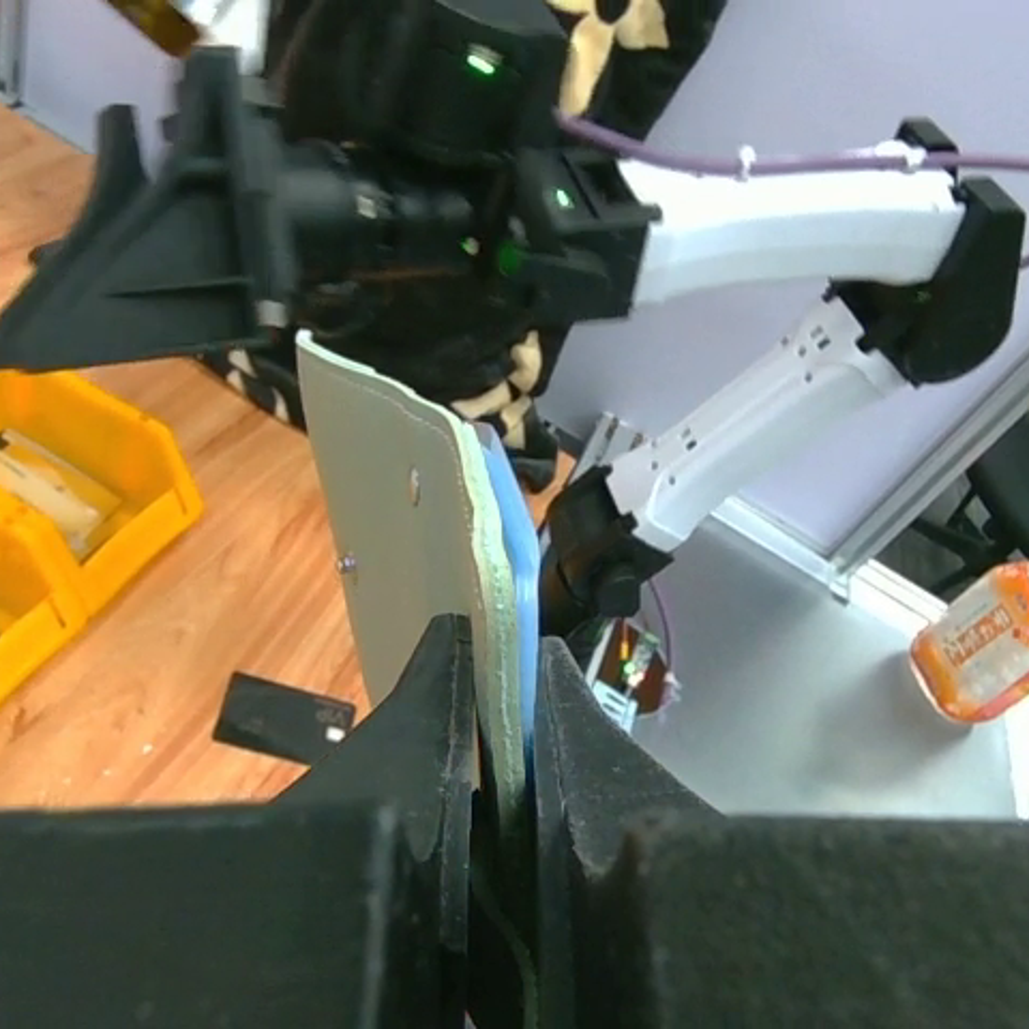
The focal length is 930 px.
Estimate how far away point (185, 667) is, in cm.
59.3
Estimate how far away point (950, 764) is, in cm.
84.7
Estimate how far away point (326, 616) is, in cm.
66.7
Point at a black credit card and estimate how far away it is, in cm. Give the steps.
Position in the image: (288, 723)
Edges: (275, 755), (294, 689)
Apparent span = sqrt((294 - 275)^2 + (755 - 689)^2) = 69 px
True span: about 4.5 cm
Depth = focal length * true span / apparent span = 930 * 4.5 / 69 = 60.7 cm
